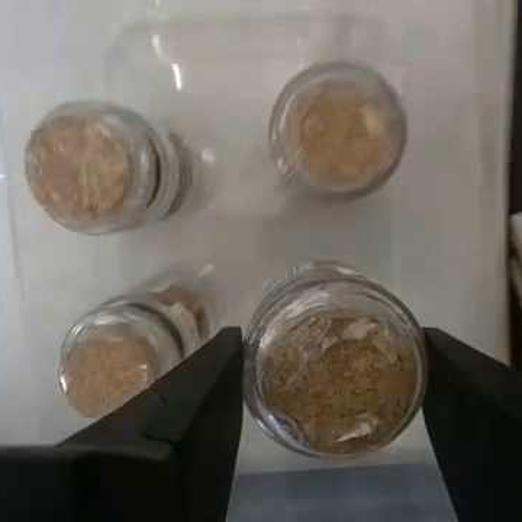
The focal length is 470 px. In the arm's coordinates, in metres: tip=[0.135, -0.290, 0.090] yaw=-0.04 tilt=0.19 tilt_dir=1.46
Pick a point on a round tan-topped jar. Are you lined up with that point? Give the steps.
Round tan-topped jar: at (332, 373)
Where the gripper would land: (333, 348)
Offset right in the picture: about -0.001 m
Offset up in the picture: about 0.002 m
Picture right, in the arm's axes = (cos(yaw), sin(yaw)) = (cos(-0.04), sin(-0.04)) = (0.999, -0.040)
Picture up, in the arm's axes = (-sin(yaw), cos(yaw)) = (0.040, 0.999)
Move = offset right * picture right + offset up * picture up = -0.001 * (0.999, -0.040) + 0.002 * (0.040, 0.999) = (-0.001, 0.002) m
Target = tip + move = (0.135, -0.290) + (-0.001, 0.002) = (0.134, -0.288) m
Distance to move = sqrt((-0.001)^2 + 0.002^2) = 0.002 m
Lined up (within 0.02 m)? 0.002 < 0.02, so yes
